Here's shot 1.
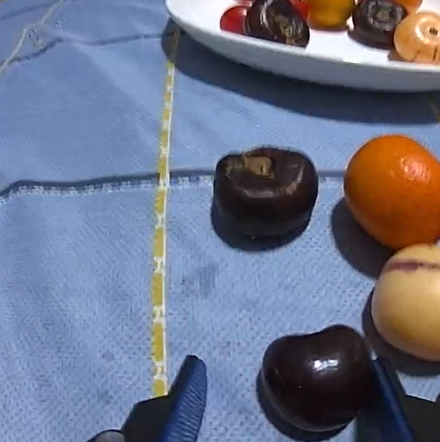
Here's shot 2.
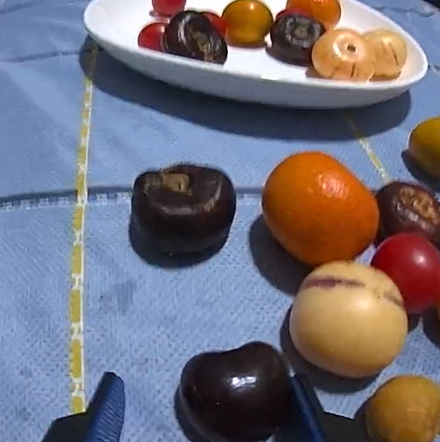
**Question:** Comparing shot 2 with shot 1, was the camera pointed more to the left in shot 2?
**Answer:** no

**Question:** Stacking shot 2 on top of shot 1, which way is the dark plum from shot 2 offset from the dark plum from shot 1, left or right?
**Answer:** left

